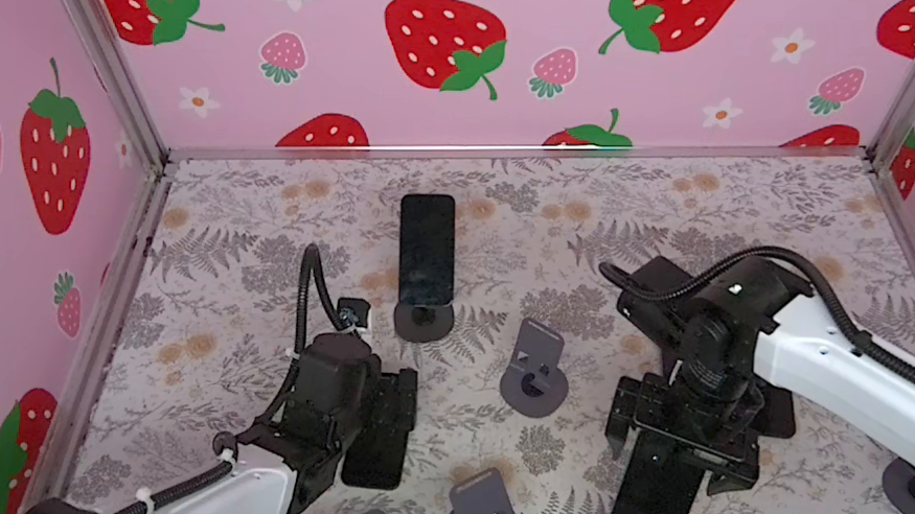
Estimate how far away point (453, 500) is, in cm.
77.7
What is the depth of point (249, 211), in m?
1.159
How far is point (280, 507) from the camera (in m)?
0.619
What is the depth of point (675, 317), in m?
0.631
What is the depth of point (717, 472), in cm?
68.1
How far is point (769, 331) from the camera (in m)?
0.545
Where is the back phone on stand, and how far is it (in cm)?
(427, 223), 99.1 cm
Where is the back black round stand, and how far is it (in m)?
(414, 321), 1.033 m
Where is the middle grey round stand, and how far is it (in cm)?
(534, 383), 91.4 cm
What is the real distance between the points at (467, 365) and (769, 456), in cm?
38.3
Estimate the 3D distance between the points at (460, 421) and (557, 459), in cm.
12.6
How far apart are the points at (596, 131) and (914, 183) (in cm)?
50.2
